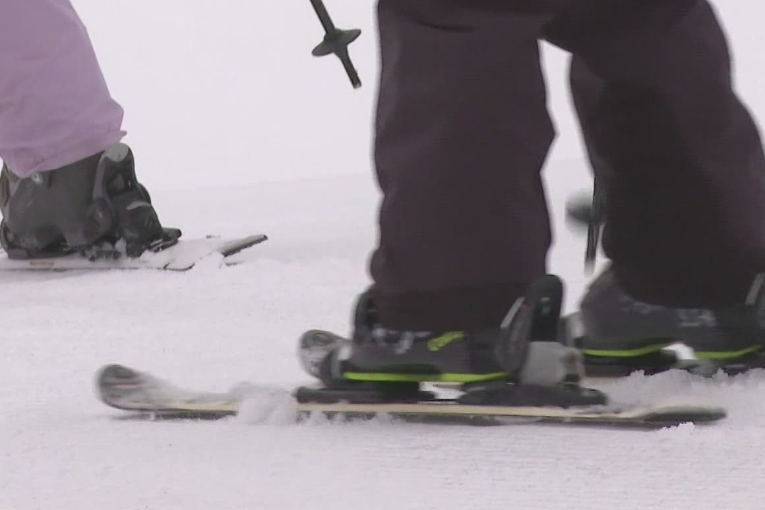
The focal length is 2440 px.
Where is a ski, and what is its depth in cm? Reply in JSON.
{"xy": [324, 405], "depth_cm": 358.7}
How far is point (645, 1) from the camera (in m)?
3.779
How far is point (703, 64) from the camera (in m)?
3.771
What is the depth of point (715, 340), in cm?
374.6
